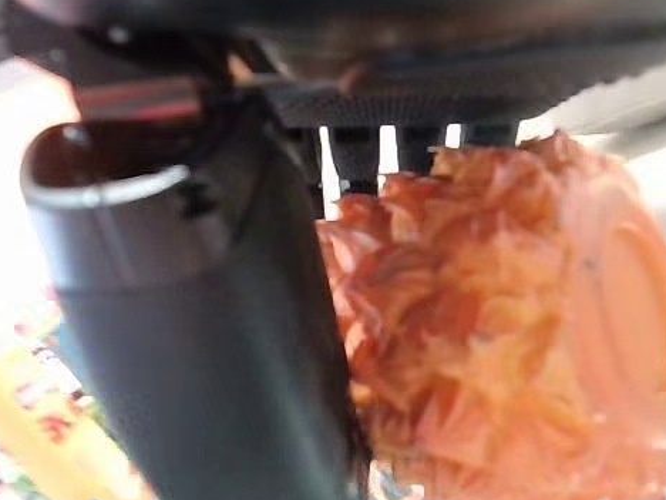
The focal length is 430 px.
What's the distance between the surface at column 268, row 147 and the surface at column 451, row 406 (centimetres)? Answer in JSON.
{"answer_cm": 5.3}

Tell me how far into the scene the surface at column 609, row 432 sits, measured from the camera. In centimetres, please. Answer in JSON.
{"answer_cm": 7.0}

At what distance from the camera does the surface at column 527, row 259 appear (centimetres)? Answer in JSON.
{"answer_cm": 7.5}

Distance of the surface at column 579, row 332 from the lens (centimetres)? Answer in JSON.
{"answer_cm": 7.3}

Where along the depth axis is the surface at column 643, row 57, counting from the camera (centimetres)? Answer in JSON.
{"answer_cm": 5.6}

